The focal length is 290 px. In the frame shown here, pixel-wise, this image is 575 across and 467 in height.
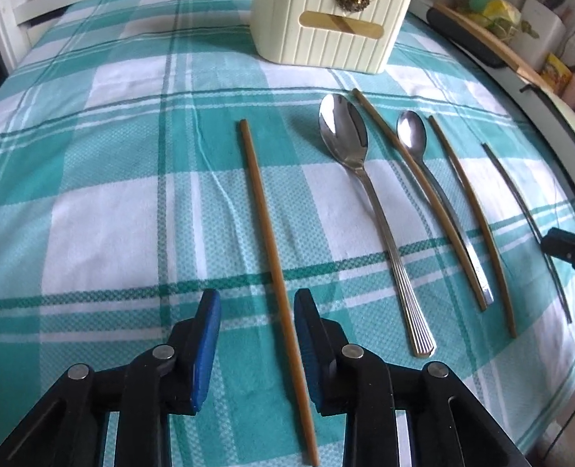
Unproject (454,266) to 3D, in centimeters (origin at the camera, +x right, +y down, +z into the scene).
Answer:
(12.1, 2.4, 18.2)

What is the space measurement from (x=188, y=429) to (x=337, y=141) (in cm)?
20.7

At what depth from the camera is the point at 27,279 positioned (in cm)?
12.1

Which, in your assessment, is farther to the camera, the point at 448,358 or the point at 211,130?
the point at 211,130

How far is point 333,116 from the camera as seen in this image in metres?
0.207

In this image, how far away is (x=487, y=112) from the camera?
33.6cm

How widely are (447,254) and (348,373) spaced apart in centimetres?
15.1

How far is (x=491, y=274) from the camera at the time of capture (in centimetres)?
18.7

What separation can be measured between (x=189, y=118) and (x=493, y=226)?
0.280m

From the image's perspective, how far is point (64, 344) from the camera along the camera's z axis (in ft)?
0.365

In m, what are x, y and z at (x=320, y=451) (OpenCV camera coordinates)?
(0.020, 0.108, 0.113)

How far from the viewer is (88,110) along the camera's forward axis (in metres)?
0.195

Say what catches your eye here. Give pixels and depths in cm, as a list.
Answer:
- chopstick (276, 284): 15.4 cm

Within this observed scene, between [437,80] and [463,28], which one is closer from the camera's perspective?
[437,80]

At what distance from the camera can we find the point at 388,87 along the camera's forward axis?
0.292m

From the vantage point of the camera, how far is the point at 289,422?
0.391 ft

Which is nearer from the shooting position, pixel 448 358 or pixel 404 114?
pixel 448 358

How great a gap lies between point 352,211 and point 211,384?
0.136m
